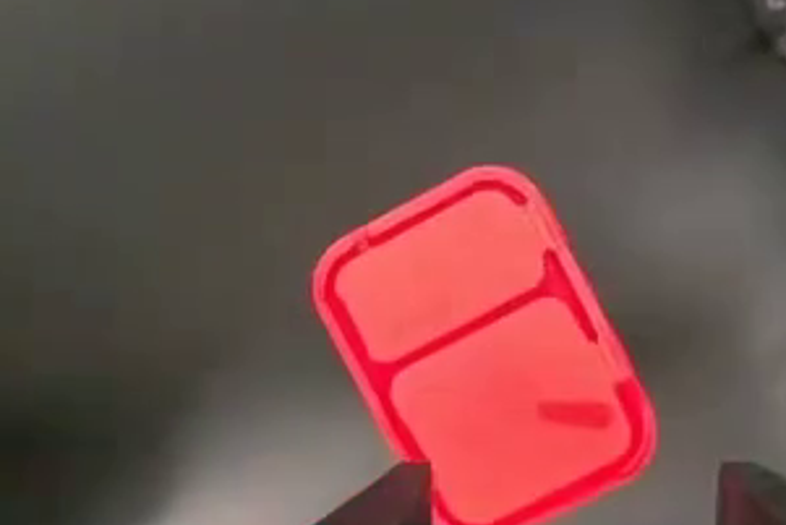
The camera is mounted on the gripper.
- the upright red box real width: 1.9 in
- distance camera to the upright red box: 6.2 in
